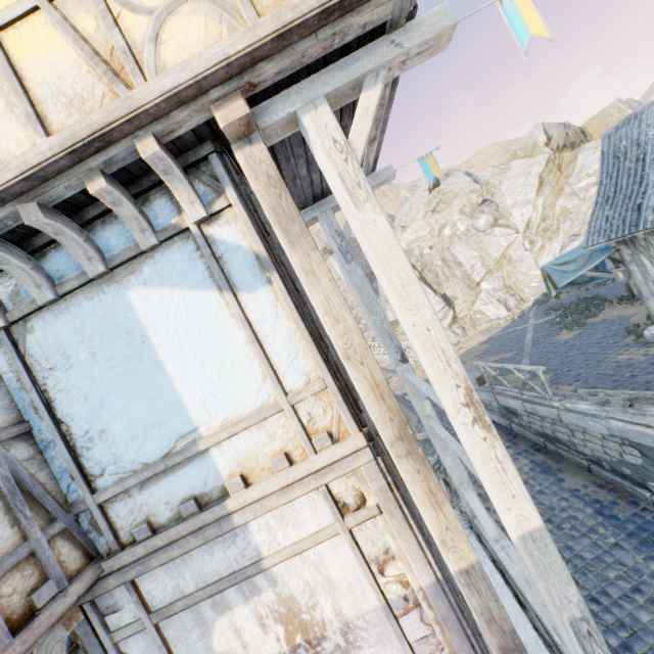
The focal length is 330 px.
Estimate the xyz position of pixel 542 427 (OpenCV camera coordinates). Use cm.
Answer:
(673, 315, 1023)

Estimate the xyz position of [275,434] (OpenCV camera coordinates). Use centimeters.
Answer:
(-46, 96, 292)

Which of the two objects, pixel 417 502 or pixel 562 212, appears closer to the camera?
pixel 417 502

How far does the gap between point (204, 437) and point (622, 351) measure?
12.8m

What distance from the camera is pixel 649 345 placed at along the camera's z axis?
985 centimetres

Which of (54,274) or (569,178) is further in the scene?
(569,178)

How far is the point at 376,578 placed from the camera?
9.57ft

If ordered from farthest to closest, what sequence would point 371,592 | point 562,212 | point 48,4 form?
1. point 562,212
2. point 371,592
3. point 48,4

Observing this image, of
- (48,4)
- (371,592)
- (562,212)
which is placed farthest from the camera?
(562,212)

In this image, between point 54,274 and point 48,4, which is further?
point 54,274

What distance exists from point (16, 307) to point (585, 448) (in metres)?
12.0

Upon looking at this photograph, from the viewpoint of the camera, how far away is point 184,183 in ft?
8.79

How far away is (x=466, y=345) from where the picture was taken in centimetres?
1975

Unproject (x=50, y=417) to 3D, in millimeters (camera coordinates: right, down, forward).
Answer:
(-2481, 812, 2936)

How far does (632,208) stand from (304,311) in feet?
36.4

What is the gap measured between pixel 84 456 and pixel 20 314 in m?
1.39

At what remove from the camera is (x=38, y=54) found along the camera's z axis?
2297mm

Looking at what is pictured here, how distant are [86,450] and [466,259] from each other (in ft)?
116

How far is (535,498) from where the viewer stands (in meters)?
9.02

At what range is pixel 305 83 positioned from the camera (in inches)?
104

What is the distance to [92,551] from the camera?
116 inches

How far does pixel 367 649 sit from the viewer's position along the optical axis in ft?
9.66

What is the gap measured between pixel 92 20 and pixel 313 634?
5180 millimetres
